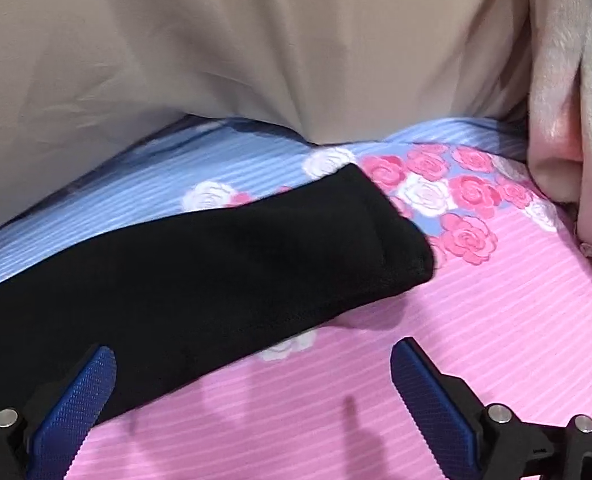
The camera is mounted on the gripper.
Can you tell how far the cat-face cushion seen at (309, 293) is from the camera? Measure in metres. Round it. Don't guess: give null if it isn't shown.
null
Using depth, how far is pixel (127, 55) from pixel (359, 58)? Measure in metres. Round it.
About 0.15 m
Camera distance of pixel (330, 46)? Measure in metres. Round it.
About 0.19 m
At which pixel can you see the pink cover, and how far away, in metres? Don't guess: give null if it isn't shown.
(367, 441), 0.14 m
